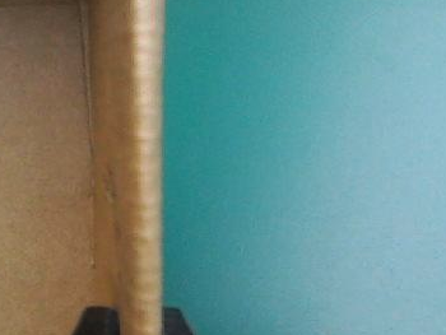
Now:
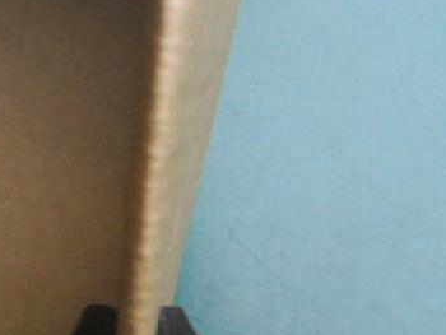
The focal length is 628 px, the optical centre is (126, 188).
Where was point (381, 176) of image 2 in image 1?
out of view
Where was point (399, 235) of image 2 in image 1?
out of view
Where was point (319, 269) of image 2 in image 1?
out of view
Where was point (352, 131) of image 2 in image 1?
[324, 303]
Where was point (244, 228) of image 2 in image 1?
out of view
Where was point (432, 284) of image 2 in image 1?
out of view
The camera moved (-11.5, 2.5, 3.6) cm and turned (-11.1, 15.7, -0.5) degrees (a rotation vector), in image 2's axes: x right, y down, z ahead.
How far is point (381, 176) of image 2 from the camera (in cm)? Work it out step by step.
Same point in image 1: out of view, so can't triangulate
Depth by eye ≈ 34.4 cm
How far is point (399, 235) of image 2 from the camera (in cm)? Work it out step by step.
Same point in image 1: out of view, so can't triangulate
Depth by eye ≈ 33.6 cm
